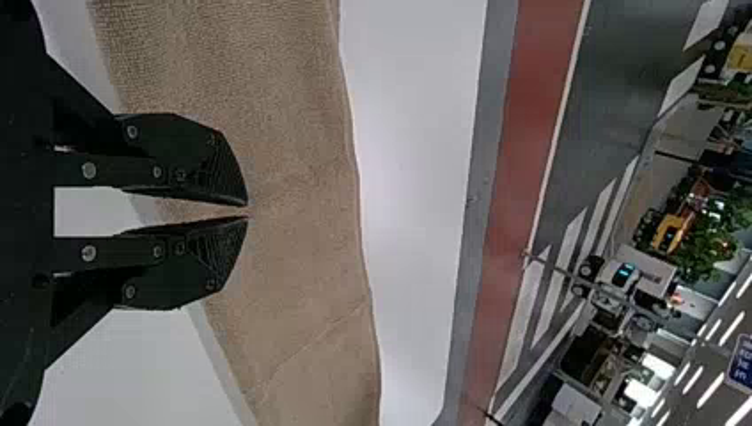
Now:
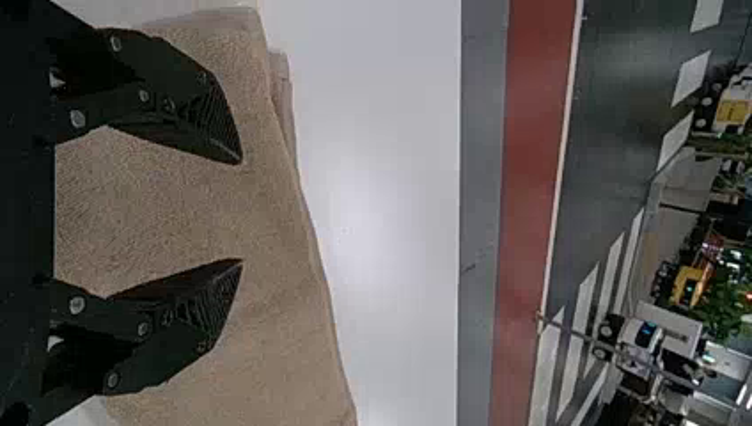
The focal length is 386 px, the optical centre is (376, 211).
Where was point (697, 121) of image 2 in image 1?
[706, 67]
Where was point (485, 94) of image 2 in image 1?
[494, 25]
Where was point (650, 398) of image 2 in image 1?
[617, 332]
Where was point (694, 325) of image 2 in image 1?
[668, 269]
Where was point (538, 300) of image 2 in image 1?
[526, 239]
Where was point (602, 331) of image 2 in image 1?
[582, 270]
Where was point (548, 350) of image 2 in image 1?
[531, 284]
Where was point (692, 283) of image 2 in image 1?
[673, 230]
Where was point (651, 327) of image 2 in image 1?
[629, 269]
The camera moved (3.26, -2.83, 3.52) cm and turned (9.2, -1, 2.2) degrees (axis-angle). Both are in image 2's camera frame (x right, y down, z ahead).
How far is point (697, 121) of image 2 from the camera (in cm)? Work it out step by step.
Match in image 1: (706, 67)
Lens distortion: small
With the camera's turn undone = (706, 67) rotated by (-9.2, 1, -2.2) degrees = (697, 121)
Disparity in x = 697 − 697 = 0 px, too small to triangulate
Estimated depth ≈ 683.9 cm
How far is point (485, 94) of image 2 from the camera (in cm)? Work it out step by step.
Match in image 1: (494, 25)
Lens distortion: small
With the camera's turn undone = (494, 25) rotated by (-9.2, 1, -2.2) degrees = (488, 92)
Disparity in x = 488 − 485 = 3 px, too small to triangulate
Estimated depth ≈ 189.6 cm
